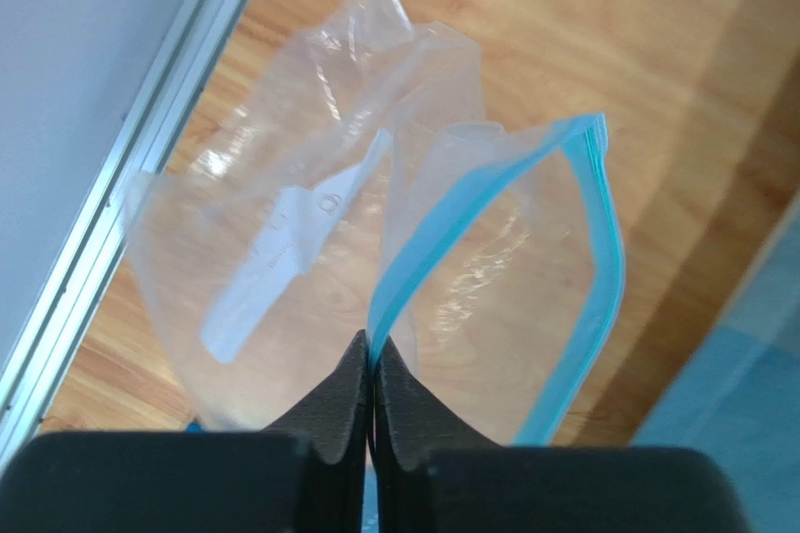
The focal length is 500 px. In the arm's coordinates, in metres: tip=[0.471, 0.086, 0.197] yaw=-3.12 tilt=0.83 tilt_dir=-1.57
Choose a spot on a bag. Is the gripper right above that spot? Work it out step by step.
Bag: pixel (282, 254)
Where the gripper would land: (369, 298)
Error right in the image ~ -0.057 m
Error up in the image ~ 0.029 m
Image right, in the arm's axes = (cos(yaw), sin(yaw)) = (cos(-3.12), sin(-3.12)) = (-1.000, -0.022)
Image up, in the arm's axes = (-sin(yaw), cos(yaw)) = (0.022, -1.000)
Move = error right * image right + error up * image up = -0.057 * (-1.000, -0.022) + 0.029 * (0.022, -1.000) = (0.058, -0.028) m
New position = tip + move = (0.471, 0.086) + (0.058, -0.028) = (0.529, 0.058) m
Distance to move = sqrt(0.058**2 + (-0.028)**2) = 0.064 m
Lined up (within 0.02 m)? 0.064 >= 0.02, so no
